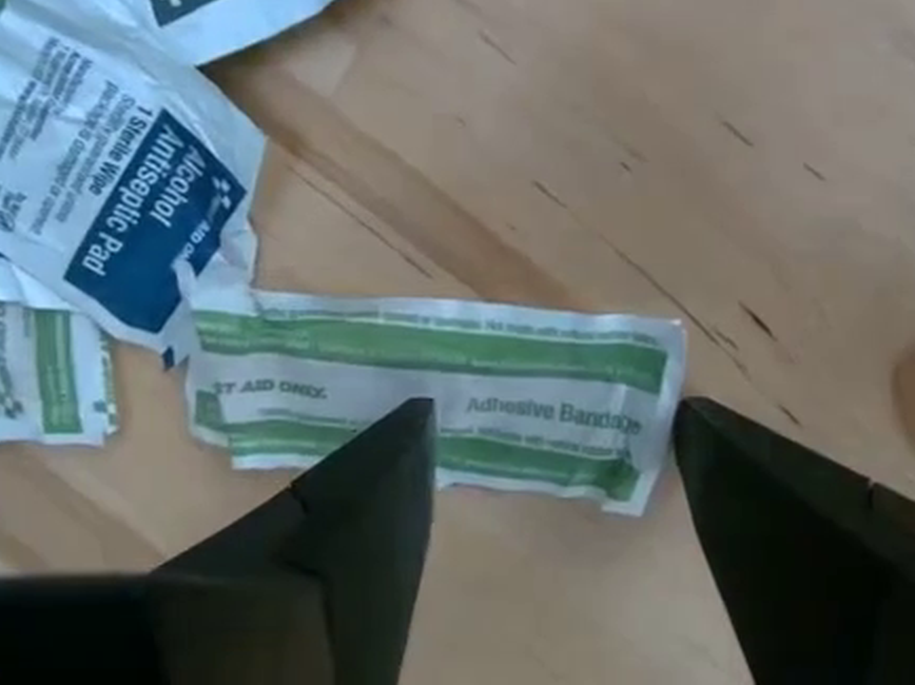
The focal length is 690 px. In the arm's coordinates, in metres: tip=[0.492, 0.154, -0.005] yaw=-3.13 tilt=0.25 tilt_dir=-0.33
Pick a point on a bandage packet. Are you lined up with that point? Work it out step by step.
Bandage packet: pixel (496, 374)
Spot straight below the gripper: (568, 421)
Gap right in the picture: about -0.011 m
Gap up in the picture: about 0.007 m
Picture right, in the arm's axes = (cos(yaw), sin(yaw)) = (cos(-3.13), sin(-3.13)) = (-1.000, -0.012)
Picture up, in the arm's axes = (-sin(yaw), cos(yaw)) = (0.012, -1.000)
Move = gap right * picture right + gap up * picture up = -0.011 * (-1.000, -0.012) + 0.007 * (0.012, -1.000) = (0.011, -0.007) m
Target = tip + move = (0.492, 0.154) + (0.011, -0.007) = (0.503, 0.147) m
Length of the move = sqrt(0.011^2 + (-0.007)^2) = 0.013 m
Lined up (within 0.02 m)? 0.013 < 0.02, so yes
